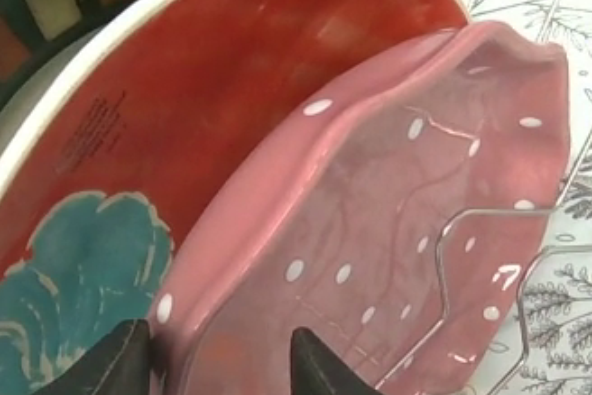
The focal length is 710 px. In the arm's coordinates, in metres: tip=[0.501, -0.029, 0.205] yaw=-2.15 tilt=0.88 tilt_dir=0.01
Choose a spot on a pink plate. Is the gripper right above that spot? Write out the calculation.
Pink plate: pixel (381, 264)
Where the gripper would land: (314, 296)
Offset right in the picture ≈ 0.004 m
Offset up in the picture ≈ 0.003 m
Picture right, in the arm's axes = (cos(yaw), sin(yaw)) = (cos(-2.15), sin(-2.15)) = (-0.547, -0.837)
Picture up, in the arm's axes = (-sin(yaw), cos(yaw)) = (0.837, -0.547)
Move = offset right × picture right + offset up × picture up = 0.004 × (-0.547, -0.837) + 0.003 × (0.837, -0.547) = (0.000, -0.005) m
Target = tip + move = (0.501, -0.029) + (0.000, -0.005) = (0.501, -0.034) m
Length of the move = √(0.000² + (-0.005)²) = 0.005 m
Lined up (within 0.02 m)? 0.005 < 0.02, so yes
